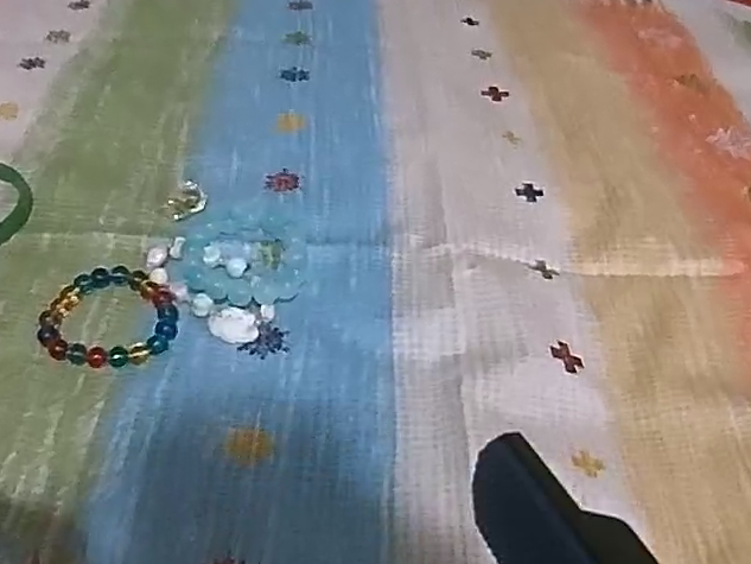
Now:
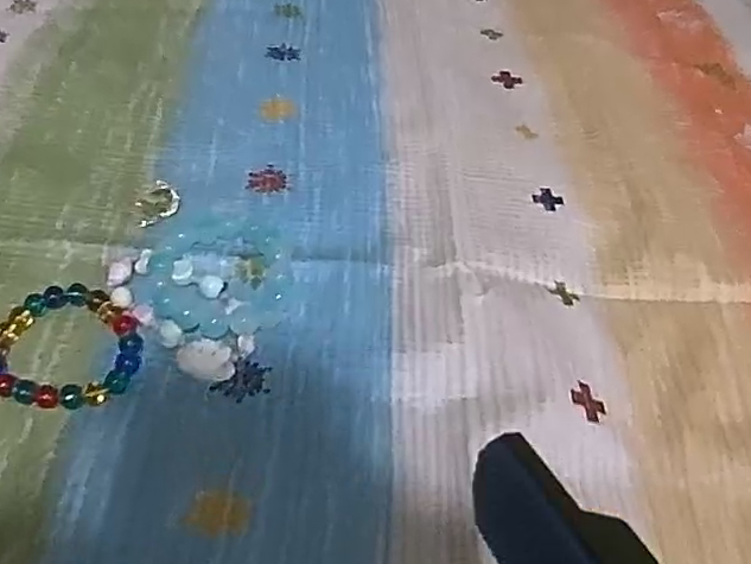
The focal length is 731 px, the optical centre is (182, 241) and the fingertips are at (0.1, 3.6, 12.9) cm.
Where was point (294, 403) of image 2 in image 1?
[310, 358]
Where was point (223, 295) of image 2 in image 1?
[247, 273]
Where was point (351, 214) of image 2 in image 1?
[356, 208]
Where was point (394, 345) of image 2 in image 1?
[395, 312]
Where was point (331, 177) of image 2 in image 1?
[338, 178]
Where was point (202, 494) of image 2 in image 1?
[233, 432]
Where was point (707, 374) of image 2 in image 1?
[676, 335]
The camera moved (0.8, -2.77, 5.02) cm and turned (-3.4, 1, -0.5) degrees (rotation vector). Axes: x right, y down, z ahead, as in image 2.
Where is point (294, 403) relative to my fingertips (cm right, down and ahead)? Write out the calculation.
Match in image 1: (310, 358)
Lens distortion: small
Without the rotation = (310, 358) rotated by (3.4, -1, 0.5) degrees = (295, 315)
Disparity in y = 315 - 403 = -88 px
Pixels from centre = 315 - 241 = 74 px
Depth = (focal length × move down - pixels from centre × move ahead) / disparity = (731 × (-2.77) - 74 × 5.02) / (-88) = (-2024.87 - 371.48) / (-88) = -2396.35 / (-88) = 27.2 cm
Right of the camera ≈ 4.3 cm
Down from the camera ≈ 6.2 cm
Offset = (right, down, depth) - fingertips = (4.3, 6.2, 27.2) - (0.1, 3.6, 12.9) = (4.2, 2.6, 14.3) cm
Between the fingers? no
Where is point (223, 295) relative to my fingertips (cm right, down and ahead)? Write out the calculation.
Match in image 1: (247, 273)
Lens distortion: small
Without the rotation = (247, 273) rotated by (3.4, -1, 0.5) degrees = (234, 230)
Disparity in y = 230 - 295 = -65 px
Pixels from centre = 230 - 241 = -11 px
Depth = (focal length × move down - pixels from centre × move ahead) / disparity = (731 × (-2.77) - (-11) × 5.02) / (-65) = (-2024.87 - (-55.22)) / (-65) = -1969.65 / (-65) = 30.3 cm
Right of the camera = (x - centre x) × depth / focal length = (223 - 182) × 30.3 / 731 = 1.7 cm
Down from the camera = (y - centre y) × depth / focal length = (295 - 241) × 30.3 / 731 = 2.2 cm
Offset = (right, down, depth) - fingertips = (1.7, 2.2, 30.3) - (0.1, 3.6, 12.9) = (1.6, -1.4, 17.4) cm
Between the fingers? no
